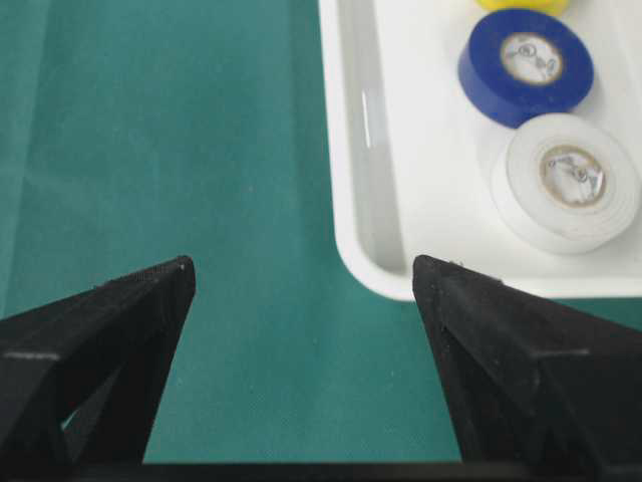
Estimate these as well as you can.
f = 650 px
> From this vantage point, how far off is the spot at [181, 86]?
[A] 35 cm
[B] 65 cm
A
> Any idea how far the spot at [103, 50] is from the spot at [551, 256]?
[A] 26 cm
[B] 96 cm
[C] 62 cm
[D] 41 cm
A
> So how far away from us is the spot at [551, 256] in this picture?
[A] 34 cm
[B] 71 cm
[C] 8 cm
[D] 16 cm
A
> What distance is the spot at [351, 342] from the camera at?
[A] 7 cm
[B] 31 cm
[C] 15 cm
B
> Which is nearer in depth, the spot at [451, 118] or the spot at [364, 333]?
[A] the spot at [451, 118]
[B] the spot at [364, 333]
B
